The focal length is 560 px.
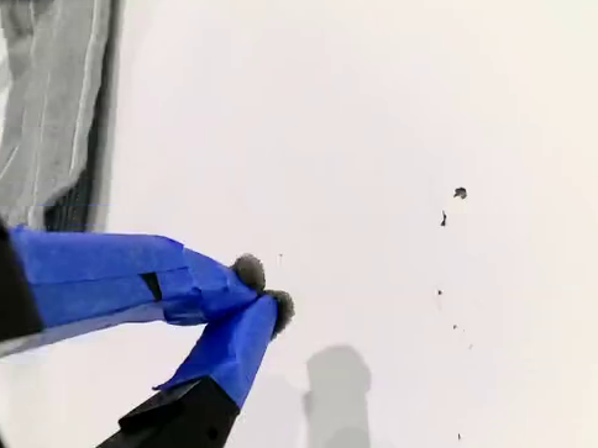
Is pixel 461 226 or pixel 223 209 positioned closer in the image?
pixel 461 226

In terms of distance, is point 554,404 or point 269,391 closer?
point 554,404

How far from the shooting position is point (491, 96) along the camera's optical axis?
0.483 feet

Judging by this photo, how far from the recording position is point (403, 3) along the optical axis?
17.6 centimetres

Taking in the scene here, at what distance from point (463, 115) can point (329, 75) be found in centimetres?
5.4

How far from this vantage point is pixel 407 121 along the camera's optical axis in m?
0.163

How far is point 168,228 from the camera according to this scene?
0.219 meters

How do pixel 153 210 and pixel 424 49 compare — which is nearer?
pixel 424 49

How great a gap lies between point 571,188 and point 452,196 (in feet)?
0.096

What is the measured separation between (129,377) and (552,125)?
0.162 meters

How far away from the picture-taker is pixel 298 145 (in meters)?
0.187

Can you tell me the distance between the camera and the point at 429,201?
15.1 centimetres

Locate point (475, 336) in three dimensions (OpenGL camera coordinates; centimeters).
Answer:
(4.2, -2.7, -13.2)

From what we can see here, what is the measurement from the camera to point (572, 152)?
0.424 feet

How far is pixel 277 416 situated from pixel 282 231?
2.27 inches

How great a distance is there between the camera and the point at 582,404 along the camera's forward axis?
114 mm

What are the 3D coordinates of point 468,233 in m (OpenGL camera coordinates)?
(0.043, -0.003, -0.142)
